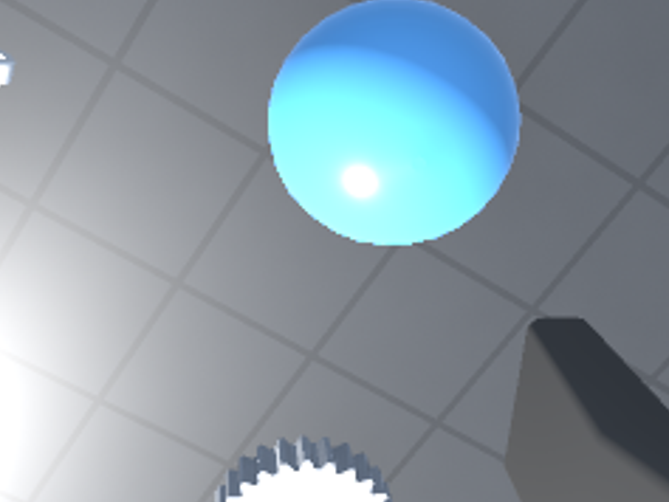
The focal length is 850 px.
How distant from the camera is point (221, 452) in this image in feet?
0.876

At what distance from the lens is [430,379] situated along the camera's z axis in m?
0.265

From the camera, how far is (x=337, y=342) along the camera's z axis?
0.836ft

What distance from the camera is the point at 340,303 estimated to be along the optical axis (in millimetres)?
249

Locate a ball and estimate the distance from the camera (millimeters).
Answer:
(393,119), 169 millimeters

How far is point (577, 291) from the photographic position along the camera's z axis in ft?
0.845

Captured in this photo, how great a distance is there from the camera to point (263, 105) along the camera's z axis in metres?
0.220
